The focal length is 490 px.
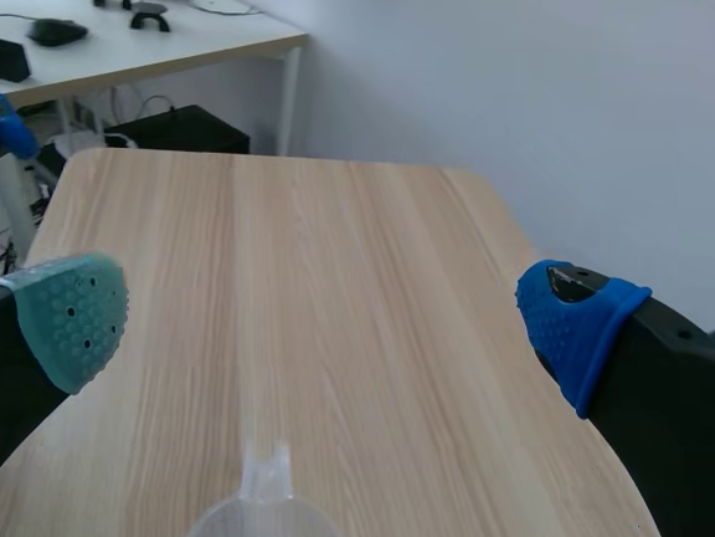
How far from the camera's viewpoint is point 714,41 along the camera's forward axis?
1.842 ft

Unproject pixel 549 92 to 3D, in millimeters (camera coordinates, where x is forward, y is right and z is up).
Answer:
(723, 291, 267)

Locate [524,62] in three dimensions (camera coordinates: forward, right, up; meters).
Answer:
(0.733, 0.256, 0.316)

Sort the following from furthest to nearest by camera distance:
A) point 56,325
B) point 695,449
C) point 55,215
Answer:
point 55,215
point 56,325
point 695,449

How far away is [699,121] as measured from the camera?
0.601m

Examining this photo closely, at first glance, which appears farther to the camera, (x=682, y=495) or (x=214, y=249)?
(x=214, y=249)

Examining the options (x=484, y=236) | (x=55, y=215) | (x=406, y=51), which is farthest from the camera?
(x=406, y=51)

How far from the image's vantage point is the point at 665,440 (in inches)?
3.02

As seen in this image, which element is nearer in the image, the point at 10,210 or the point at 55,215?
the point at 55,215

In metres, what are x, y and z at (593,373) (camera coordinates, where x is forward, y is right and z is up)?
(0.091, 0.045, -0.020)

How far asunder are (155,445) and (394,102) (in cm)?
77.3

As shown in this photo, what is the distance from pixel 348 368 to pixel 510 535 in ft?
0.626

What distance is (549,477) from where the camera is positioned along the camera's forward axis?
407 mm

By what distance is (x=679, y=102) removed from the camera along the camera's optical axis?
0.609m

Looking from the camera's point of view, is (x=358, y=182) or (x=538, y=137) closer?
(x=358, y=182)

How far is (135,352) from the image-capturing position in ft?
1.420

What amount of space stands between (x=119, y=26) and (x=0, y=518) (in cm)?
83.1

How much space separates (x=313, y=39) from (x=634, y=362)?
1.078 m

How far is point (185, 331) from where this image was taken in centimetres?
45.9

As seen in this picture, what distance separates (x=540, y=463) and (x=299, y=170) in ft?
1.570

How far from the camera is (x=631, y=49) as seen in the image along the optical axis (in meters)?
0.625

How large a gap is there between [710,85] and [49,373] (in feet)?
2.412

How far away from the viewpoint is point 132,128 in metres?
1.074
